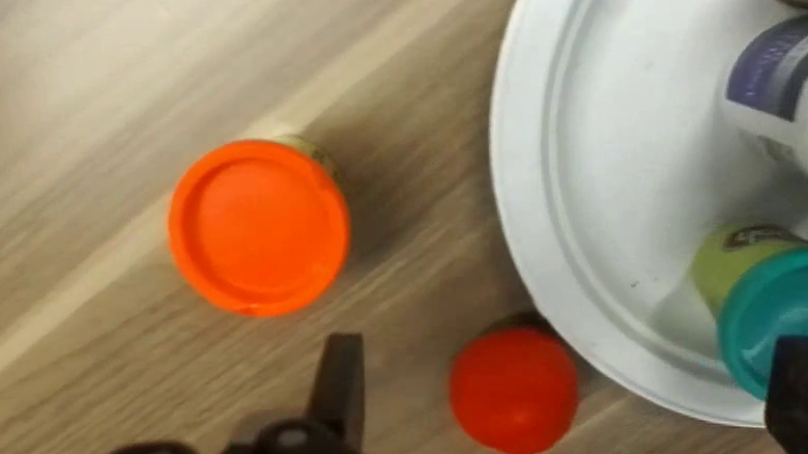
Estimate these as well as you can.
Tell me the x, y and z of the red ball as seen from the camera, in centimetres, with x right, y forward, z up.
(2.8, 24.4, -4.4)
